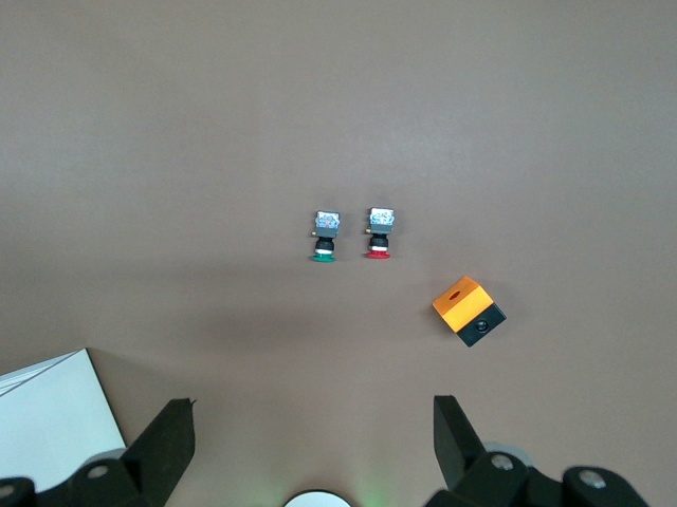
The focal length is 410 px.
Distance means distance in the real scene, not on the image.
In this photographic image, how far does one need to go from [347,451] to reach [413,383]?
17.0 centimetres

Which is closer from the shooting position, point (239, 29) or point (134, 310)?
point (239, 29)

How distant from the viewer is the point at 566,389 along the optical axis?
0.692m

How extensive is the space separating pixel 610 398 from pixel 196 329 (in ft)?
2.348

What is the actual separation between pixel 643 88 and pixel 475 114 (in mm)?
256

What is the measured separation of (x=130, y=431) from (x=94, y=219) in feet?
1.229

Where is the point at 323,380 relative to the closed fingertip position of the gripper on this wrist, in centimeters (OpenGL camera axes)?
(-1.9, -15.5, -53.3)

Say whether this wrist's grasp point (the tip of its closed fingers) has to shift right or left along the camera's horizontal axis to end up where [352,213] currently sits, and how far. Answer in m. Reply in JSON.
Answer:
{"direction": "right", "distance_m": 0.030}

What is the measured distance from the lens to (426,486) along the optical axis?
0.725m

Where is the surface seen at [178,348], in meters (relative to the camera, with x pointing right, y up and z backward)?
(-0.276, -0.158, -0.691)

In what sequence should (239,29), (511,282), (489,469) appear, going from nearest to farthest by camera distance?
(489,469) < (239,29) < (511,282)

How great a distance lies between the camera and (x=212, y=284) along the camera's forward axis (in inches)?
26.56

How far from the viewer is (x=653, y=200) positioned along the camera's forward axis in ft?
2.102

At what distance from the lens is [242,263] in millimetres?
669

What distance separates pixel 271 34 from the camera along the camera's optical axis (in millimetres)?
615

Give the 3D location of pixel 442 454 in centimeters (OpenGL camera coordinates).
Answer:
(3.4, -6.7, -13.5)

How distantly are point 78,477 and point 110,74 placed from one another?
2.266 feet

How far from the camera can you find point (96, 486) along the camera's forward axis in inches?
3.91

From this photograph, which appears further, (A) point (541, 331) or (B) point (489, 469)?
(A) point (541, 331)

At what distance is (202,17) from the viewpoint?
0.613 meters

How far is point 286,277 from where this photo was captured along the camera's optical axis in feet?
2.200

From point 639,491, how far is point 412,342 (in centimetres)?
49.3

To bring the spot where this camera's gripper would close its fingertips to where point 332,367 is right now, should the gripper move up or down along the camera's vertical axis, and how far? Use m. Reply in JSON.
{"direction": "down", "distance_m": 0.130}

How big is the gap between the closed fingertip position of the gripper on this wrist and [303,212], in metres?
0.510

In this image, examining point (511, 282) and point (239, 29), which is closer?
point (239, 29)

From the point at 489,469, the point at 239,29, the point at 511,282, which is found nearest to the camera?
the point at 489,469

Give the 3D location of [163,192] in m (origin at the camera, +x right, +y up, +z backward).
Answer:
(-0.284, 0.100, -0.654)
